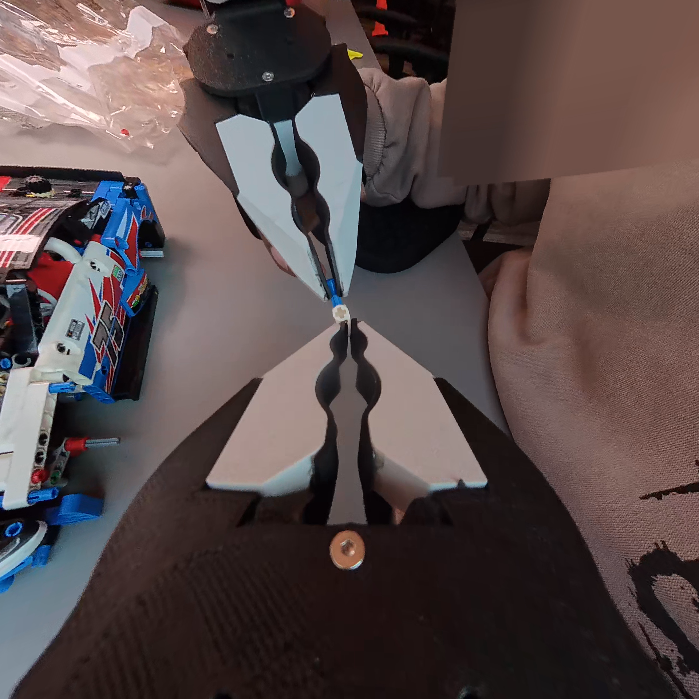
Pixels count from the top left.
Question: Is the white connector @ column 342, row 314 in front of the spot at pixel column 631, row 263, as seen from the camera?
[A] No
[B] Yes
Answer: B

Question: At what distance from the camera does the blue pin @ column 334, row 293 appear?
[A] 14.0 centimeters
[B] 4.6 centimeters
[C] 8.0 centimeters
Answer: A

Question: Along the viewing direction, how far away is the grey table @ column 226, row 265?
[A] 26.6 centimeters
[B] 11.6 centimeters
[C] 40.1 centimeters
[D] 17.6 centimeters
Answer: A

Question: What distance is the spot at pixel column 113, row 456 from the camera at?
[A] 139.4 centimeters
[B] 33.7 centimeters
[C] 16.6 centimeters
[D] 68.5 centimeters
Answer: C

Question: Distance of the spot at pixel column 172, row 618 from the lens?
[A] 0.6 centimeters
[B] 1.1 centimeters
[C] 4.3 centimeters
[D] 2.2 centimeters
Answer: C

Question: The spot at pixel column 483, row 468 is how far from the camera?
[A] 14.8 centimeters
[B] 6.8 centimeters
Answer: B

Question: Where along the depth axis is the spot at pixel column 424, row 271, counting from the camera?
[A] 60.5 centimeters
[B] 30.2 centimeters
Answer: B

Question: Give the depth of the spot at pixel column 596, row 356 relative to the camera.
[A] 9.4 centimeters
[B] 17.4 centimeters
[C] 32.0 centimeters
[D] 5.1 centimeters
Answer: B

